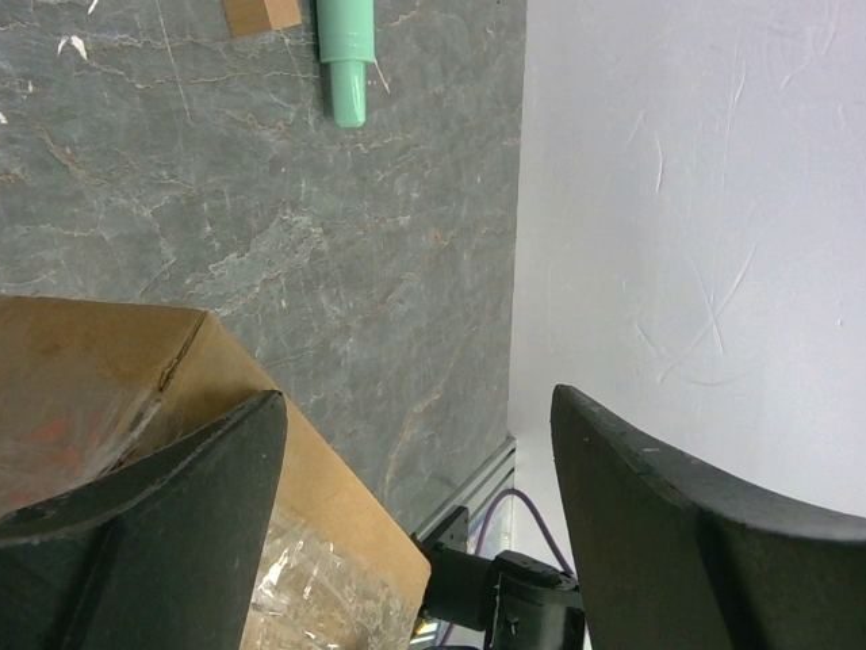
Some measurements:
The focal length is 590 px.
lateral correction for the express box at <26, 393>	left
